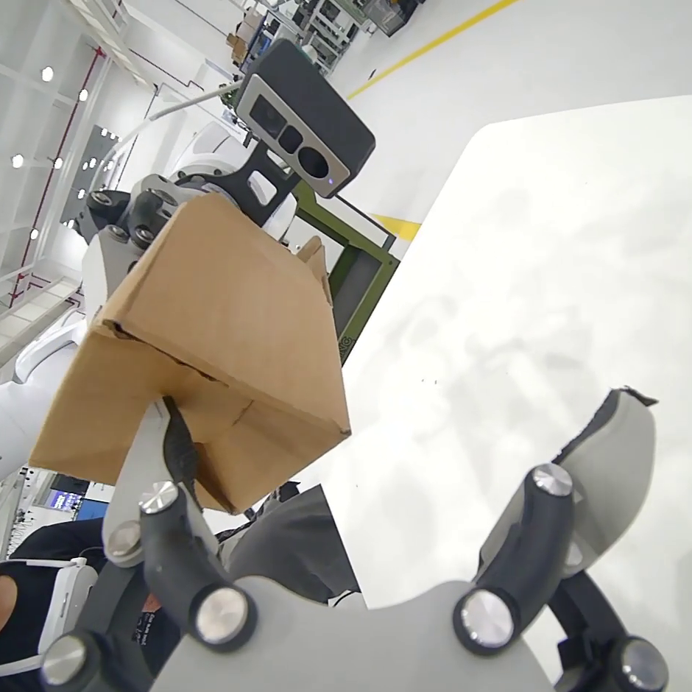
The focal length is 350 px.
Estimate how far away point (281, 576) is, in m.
0.603
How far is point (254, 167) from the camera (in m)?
0.222
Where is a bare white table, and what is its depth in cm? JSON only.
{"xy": [648, 258], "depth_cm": 26.7}
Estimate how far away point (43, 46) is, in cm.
384.4
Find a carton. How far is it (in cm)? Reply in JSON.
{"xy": [227, 332], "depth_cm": 11.7}
